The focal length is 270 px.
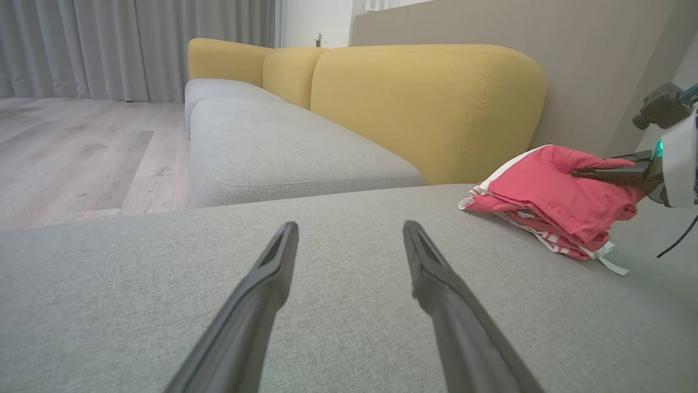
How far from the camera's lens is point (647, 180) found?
291 mm

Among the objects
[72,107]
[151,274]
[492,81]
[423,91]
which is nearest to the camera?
[151,274]

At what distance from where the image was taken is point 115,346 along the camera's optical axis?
0.149m

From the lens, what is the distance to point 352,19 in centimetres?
162.2

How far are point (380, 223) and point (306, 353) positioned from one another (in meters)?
0.190

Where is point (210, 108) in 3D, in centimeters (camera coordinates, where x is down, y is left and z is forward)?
(-38.8, 53.5, 102.1)

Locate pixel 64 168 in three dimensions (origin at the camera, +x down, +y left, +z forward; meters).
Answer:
(-0.182, 1.279, 1.137)

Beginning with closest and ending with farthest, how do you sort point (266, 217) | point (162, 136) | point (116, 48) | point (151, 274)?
point (151, 274) < point (266, 217) < point (162, 136) < point (116, 48)

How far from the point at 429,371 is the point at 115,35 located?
11.848 ft

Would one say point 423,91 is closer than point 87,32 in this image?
Yes

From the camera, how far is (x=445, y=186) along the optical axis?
52.7 centimetres

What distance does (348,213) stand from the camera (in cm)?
34.3

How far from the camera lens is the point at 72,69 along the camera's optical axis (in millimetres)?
2380

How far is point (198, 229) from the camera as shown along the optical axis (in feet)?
0.897

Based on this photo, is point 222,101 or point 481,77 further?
point 222,101

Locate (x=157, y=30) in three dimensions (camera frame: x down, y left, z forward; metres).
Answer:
(-1.771, 1.898, 2.536)

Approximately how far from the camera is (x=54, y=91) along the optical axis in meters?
2.372

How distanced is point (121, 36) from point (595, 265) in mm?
3649

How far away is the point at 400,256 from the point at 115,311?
228 millimetres

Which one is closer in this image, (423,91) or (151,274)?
(151,274)

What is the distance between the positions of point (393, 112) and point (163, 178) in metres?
1.037

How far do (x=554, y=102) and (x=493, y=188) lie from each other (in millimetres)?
602

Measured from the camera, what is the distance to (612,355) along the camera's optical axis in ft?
0.665
